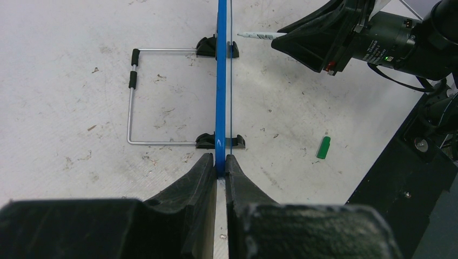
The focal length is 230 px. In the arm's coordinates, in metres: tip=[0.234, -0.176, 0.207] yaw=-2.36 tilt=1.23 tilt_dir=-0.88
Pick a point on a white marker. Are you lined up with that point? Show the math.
White marker: at (269, 36)
Going straight down, the gripper lands at: (193, 188)
Error right in the image ≈ 0.093 m
Error up in the image ≈ 0.212 m
Image right, in the arm's axes = (cos(yaw), sin(yaw)) = (cos(-2.36), sin(-2.36)) = (-0.710, -0.704)
Image up, in the arm's axes = (-sin(yaw), cos(yaw)) = (0.704, -0.710)
Move = error right × image right + error up × image up = 0.093 × (-0.710, -0.704) + 0.212 × (0.704, -0.710) = (0.083, -0.216) m
Goal = tip + move = (0.234, -0.176) + (0.083, -0.216) = (0.317, -0.392) m
Distance to move = √(0.083² + (-0.216)²) = 0.231 m
Lined up (within 0.02 m)? 0.231 ≥ 0.02, so no
